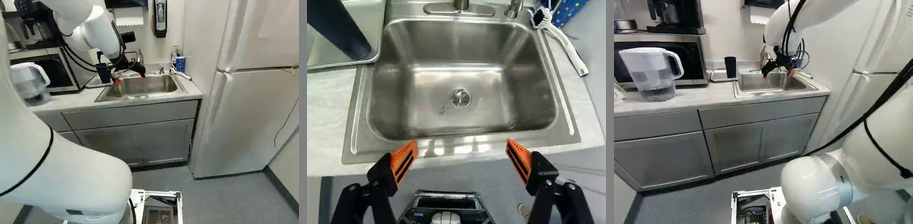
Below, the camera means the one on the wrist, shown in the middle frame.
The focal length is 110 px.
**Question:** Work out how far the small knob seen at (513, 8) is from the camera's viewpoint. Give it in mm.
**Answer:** about 398 mm

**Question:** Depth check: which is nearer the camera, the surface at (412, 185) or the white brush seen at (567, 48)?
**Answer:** the white brush seen at (567, 48)

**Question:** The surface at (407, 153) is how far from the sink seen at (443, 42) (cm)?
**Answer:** about 48.0 cm

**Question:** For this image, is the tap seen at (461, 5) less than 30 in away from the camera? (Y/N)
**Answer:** Y

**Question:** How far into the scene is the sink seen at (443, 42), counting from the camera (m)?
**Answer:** about 0.463 m

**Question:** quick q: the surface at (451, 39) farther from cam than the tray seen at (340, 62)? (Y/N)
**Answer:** Y

